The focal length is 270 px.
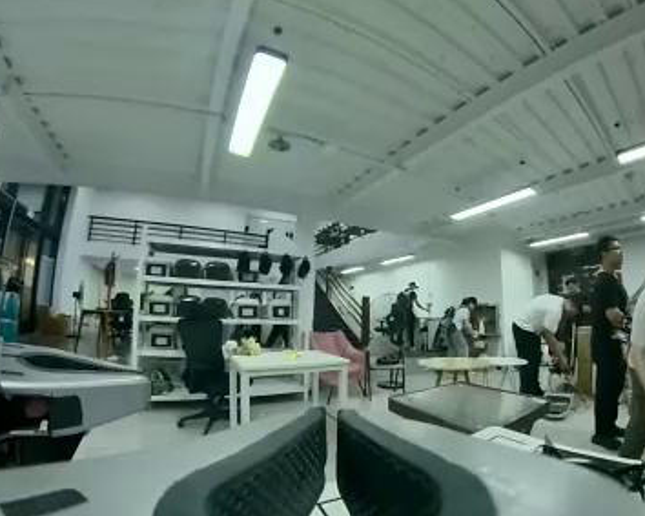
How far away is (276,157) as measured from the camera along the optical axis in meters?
3.25

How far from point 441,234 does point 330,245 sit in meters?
2.31

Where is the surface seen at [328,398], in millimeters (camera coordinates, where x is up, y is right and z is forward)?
(-1807, 73, 3268)

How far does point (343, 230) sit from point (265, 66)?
14.270 feet

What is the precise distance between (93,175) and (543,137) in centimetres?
562.7

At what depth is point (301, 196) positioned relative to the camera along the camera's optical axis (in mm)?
4350

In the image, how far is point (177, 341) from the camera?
2.86 metres

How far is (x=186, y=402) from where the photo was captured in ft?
9.32

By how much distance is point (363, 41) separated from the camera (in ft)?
5.43

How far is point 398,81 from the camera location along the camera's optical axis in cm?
200.1

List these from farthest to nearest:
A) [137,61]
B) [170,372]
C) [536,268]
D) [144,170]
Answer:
[536,268]
[144,170]
[170,372]
[137,61]

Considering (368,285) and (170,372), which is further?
(368,285)

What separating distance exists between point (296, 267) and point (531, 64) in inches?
124.78

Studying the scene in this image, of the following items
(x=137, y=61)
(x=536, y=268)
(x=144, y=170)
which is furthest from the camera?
(x=536, y=268)

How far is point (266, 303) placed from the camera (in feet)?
11.15

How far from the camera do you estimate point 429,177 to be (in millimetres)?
3516

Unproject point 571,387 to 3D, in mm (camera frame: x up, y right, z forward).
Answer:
(-1736, 3404, 2688)

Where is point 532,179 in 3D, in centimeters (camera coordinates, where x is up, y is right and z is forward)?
(114.2, 293.3, 320.0)

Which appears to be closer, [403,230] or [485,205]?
[485,205]

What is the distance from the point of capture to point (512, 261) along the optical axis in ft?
15.30

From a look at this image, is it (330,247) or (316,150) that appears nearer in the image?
(316,150)

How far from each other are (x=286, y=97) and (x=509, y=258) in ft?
15.68

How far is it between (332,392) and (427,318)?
2.52m
